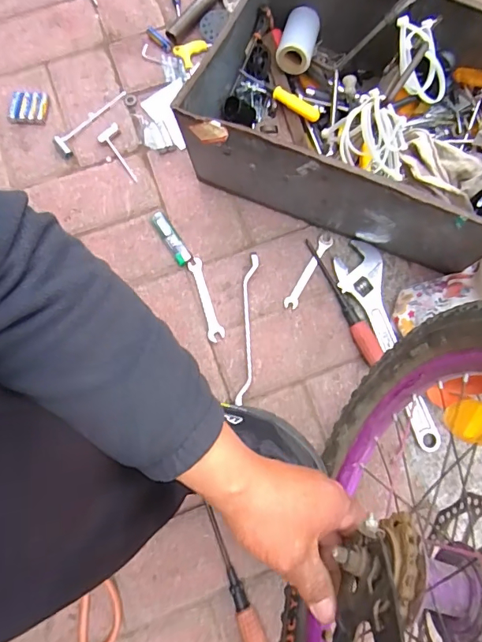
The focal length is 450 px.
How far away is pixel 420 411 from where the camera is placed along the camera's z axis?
581mm

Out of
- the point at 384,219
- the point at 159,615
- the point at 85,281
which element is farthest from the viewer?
the point at 159,615

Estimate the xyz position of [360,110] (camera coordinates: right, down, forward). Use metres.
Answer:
(0.135, -0.238, 0.481)

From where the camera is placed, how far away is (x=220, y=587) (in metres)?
0.585

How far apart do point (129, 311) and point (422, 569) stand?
0.267 m

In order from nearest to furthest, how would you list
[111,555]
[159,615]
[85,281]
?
1. [85,281]
2. [111,555]
3. [159,615]

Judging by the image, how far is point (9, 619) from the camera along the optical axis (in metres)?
0.262

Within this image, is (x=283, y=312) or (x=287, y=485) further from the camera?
(x=283, y=312)

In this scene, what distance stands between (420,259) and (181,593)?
52.2 centimetres

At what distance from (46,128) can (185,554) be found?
639 mm

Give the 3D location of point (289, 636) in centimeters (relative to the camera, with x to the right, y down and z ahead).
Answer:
(5.0, 31.4, 47.4)

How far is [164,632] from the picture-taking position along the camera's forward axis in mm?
570

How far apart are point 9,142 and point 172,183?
0.253 metres

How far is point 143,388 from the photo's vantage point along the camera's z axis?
30.0cm

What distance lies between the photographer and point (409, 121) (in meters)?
0.587

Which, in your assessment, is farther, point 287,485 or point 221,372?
point 221,372

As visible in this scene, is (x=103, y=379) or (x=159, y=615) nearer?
(x=103, y=379)

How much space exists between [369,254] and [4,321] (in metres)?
0.476

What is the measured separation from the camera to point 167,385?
1.016ft

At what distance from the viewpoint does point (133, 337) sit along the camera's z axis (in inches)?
12.04

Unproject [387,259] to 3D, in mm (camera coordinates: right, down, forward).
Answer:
(210, -89, 622)

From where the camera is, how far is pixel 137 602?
23.00 inches

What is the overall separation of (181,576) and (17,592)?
379mm
